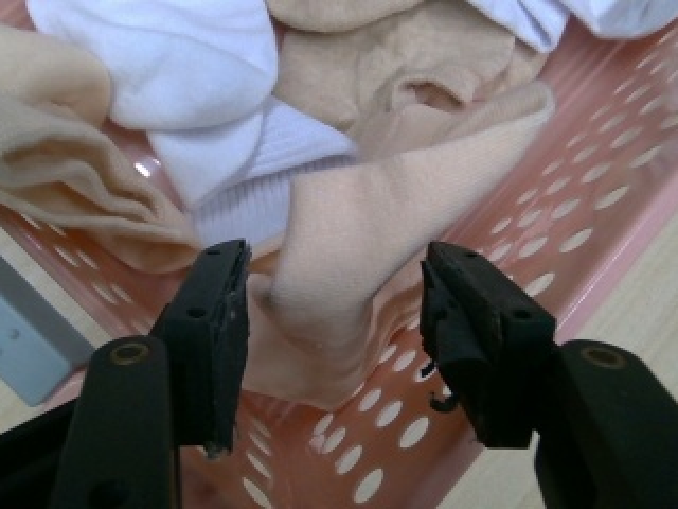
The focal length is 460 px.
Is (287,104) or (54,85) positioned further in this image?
(287,104)

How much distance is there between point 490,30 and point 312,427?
0.157 metres

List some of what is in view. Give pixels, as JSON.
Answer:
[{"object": "beige soft sock", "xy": [365, 244]}]

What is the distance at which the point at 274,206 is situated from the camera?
0.160 meters

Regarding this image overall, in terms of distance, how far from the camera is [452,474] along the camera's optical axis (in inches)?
2.99

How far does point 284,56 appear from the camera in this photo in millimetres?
171

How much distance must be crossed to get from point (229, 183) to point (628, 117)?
130mm

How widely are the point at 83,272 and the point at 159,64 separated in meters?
0.071

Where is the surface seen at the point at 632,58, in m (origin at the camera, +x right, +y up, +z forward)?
(0.118, 0.080, 0.197)

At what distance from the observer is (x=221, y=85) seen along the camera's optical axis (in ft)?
0.473

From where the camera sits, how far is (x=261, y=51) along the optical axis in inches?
5.98

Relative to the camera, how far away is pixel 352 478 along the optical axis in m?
0.108

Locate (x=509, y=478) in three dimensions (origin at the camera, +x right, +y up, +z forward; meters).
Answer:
(0.065, -0.086, 0.182)

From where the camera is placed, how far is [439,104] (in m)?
0.178

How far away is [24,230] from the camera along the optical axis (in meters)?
0.109

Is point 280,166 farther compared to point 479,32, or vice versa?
point 479,32

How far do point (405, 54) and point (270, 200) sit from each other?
0.076 m

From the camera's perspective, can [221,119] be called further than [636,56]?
No
